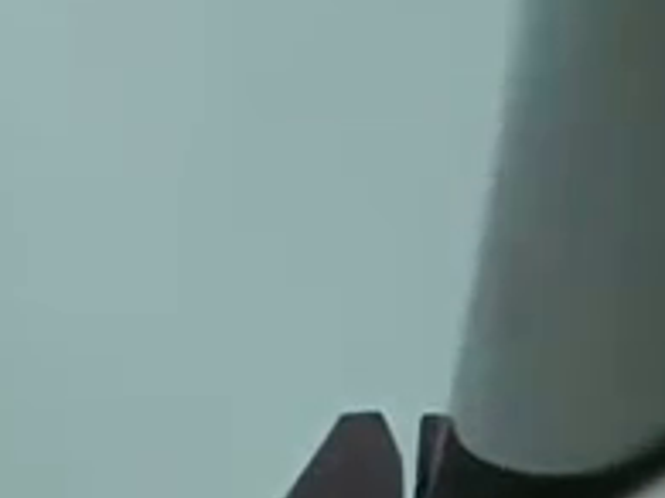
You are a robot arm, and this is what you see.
Input: Tell me how far into the scene the point at (206, 277) sits, measured from the camera.
Output: The camera is 33.1 cm from the point at (206, 277).
Input: distance camera the point at (100, 76)
Output: Somewhere near 34.4 cm.
Input: Please report the distance between the lens and the point at (22, 482).
Output: 30.4 cm, roughly.
Input: How far is the point at (206, 277) away from the point at (22, 482)?
Output: They're about 8.0 cm apart.
Input: depth of the point at (131, 458)
Output: About 31.1 cm from the camera.
Input: Estimate how far from the lens the point at (438, 383) is.
Output: Around 33.5 cm.
Input: is the point at (199, 226) closer than 50 cm to the camera
(Y/N)
Output: Y.
Input: What's the distance from my viewpoint to the point at (417, 366)?
Output: Somewhere near 33.5 cm.
